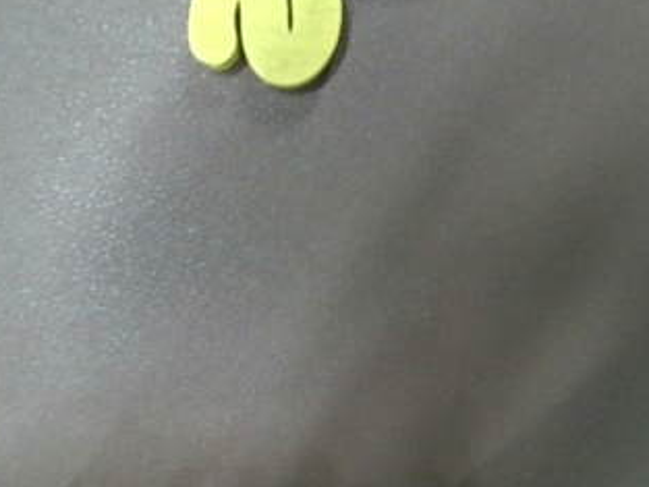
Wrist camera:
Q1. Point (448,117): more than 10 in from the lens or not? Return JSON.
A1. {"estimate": false}

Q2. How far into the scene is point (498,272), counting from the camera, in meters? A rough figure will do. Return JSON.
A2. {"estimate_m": 0.14}

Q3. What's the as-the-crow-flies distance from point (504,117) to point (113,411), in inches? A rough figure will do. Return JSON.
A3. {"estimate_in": 3}

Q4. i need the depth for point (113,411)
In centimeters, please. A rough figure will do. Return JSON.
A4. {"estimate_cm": 14}

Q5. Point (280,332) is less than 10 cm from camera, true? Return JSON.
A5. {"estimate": false}

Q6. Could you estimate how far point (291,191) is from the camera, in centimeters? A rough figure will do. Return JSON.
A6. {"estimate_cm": 14}

